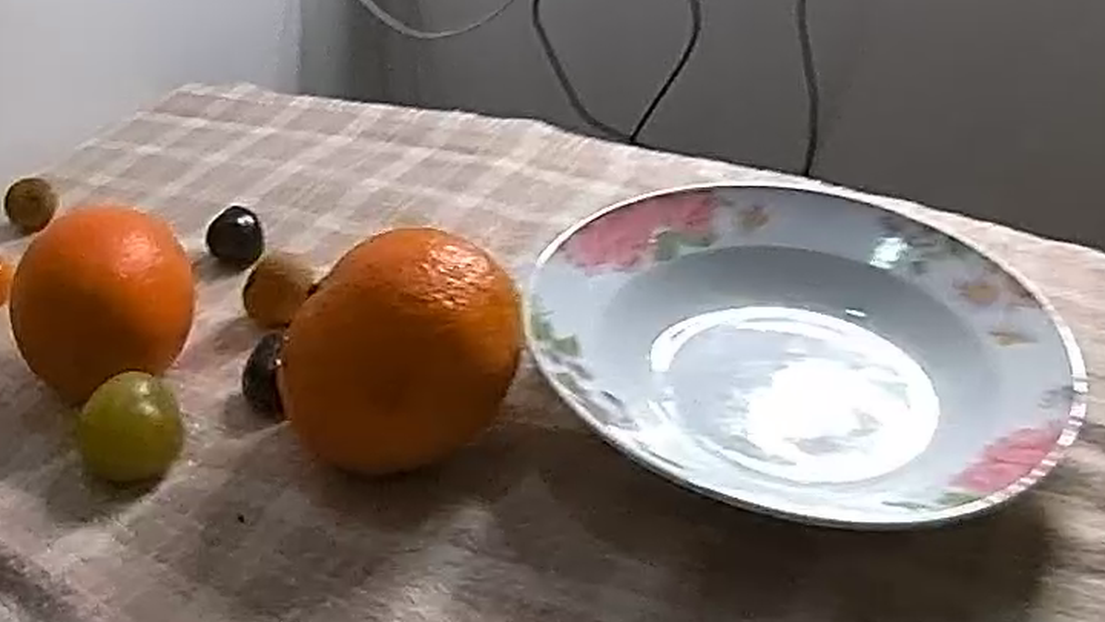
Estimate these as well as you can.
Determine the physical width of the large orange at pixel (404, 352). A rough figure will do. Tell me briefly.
That'd be about 0.07 meters.
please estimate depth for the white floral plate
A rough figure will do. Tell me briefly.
It's roughly 0.31 meters from the lens.
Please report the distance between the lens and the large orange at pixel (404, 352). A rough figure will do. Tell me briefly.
Roughly 0.24 meters from the viewpoint.
